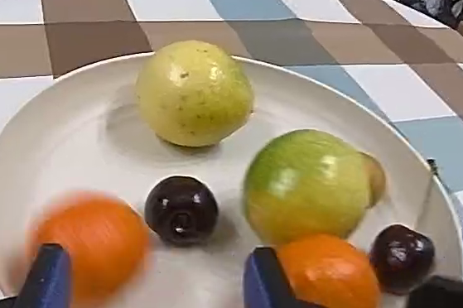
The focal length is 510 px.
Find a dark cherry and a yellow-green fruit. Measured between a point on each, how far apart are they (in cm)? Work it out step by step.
Dark cherry: at (177, 210), depth ≈ 18.4 cm
Yellow-green fruit: at (195, 95), depth ≈ 21.4 cm
Difference across the image ≈ 4.4 cm
Depth difference = 21.4 - 18.4 = 3.0 cm
Total distance = √(difference across the image² + depth difference²) = √(4.4² + 3.0²) = 5.3 cm
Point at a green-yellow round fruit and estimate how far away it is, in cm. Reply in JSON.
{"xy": [306, 185], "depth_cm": 16.6}
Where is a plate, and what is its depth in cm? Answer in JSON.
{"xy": [80, 136], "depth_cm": 23.2}
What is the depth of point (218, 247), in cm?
19.7
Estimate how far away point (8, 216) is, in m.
0.183
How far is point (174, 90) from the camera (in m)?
0.216
